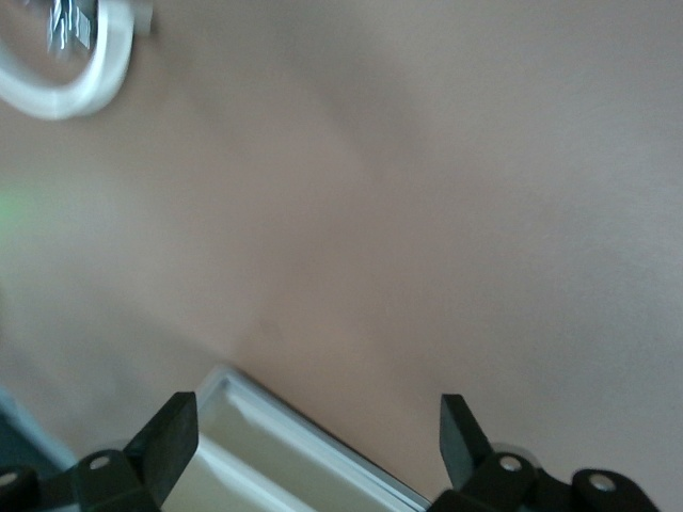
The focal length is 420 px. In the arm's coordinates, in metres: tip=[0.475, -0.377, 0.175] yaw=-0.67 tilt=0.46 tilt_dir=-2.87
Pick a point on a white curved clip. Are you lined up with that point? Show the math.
White curved clip: pixel (41, 98)
Where the gripper would land: (396, 240)
Error right in the image ~ -0.300 m
Error up in the image ~ 0.103 m
Image right, in the arm's axes = (cos(yaw), sin(yaw)) = (cos(-0.67), sin(-0.67)) = (0.784, -0.621)
Image up, in the arm's axes = (-sin(yaw), cos(yaw)) = (0.621, 0.784)
Move = error right * image right + error up * image up = -0.300 * (0.784, -0.621) + 0.103 * (0.621, 0.784) = (-0.171, 0.267) m
Goal = tip + move = (0.475, -0.377) + (-0.171, 0.267) = (0.304, -0.110) m
Distance to move = sqrt((-0.171)**2 + 0.267**2) = 0.317 m
Lined up (within 0.02 m)? 0.317 >= 0.02, so no
